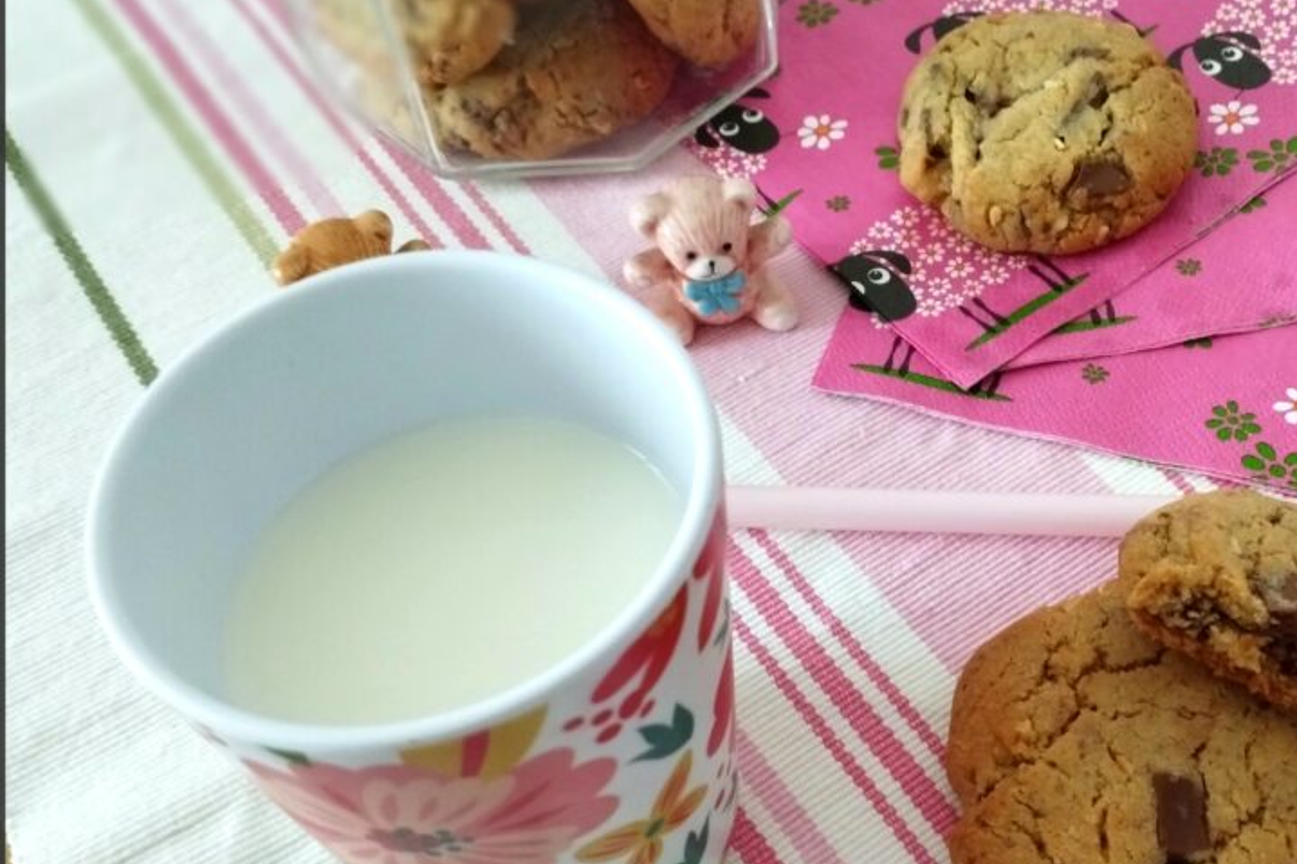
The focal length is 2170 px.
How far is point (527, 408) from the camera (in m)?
0.297
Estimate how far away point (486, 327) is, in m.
0.287
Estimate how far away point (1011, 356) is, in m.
0.388
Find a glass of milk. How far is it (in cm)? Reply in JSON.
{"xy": [450, 596], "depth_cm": 28.0}
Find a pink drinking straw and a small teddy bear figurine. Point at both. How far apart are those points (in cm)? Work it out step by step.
Pink drinking straw: pixel (1036, 511), depth ≈ 36.4 cm
Small teddy bear figurine: pixel (708, 258), depth ≈ 37.8 cm
Difference in the image plane ≈ 7.2 cm
Depth difference = 37.8 − 36.4 = 1.4 cm
Straight-line distance = √(difference in the image plane² + depth difference²) = √(7.2² + 1.4²) = 7.3 cm
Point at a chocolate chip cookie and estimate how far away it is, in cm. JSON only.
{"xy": [1131, 794], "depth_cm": 31.2}
